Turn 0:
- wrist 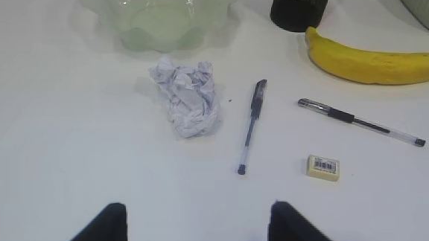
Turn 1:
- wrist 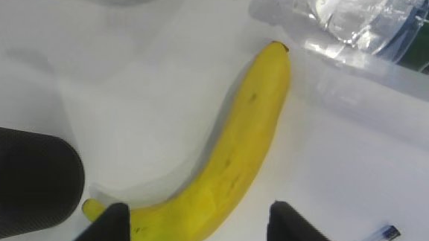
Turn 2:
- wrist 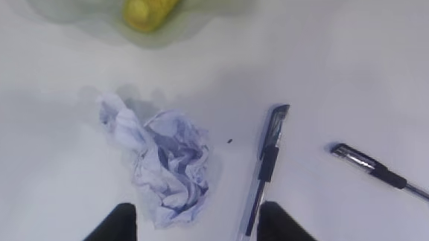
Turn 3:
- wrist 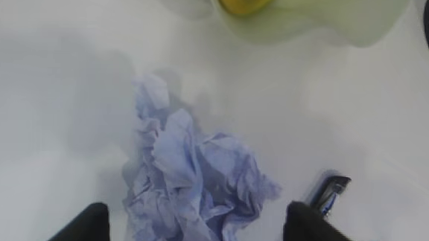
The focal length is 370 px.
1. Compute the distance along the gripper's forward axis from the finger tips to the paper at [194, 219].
Approx. 0.029 metres.
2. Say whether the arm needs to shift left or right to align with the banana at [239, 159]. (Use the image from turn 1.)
Easy: right.
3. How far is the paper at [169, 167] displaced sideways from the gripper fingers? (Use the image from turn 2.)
Approximately 0.018 metres to the left.
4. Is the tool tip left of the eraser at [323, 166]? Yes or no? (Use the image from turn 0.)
Yes
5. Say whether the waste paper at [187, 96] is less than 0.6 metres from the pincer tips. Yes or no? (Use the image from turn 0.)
Yes
